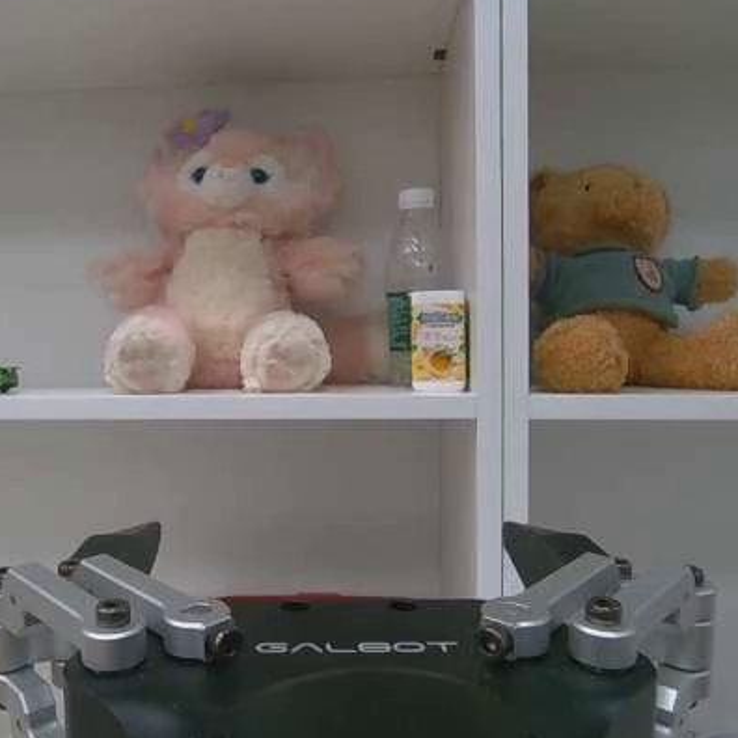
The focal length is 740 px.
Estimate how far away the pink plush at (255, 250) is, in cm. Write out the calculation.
True size ≈ 22.8 cm
Edge pixels: (98, 265), (345, 243)
Size in the image = √((345 - 98)² + (265 - 243)²) = 248 px
Distance = focal length · true size / size in the image = 740 · 22.8 / 248 = 68.0 cm
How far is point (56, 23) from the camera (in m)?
0.638
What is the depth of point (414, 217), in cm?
66.6
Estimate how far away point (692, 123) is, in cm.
75.3
